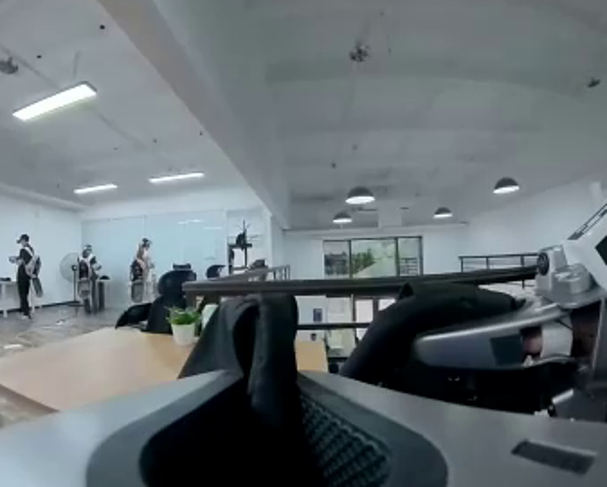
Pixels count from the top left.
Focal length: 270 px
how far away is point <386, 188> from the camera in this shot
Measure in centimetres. About 722.2 centimetres
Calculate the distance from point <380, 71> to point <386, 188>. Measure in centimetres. About 396.8 centimetres
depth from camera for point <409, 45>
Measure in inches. About 118.0 inches
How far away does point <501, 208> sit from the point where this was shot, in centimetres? About 692.8 centimetres
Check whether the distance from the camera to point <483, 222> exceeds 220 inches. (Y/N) Y
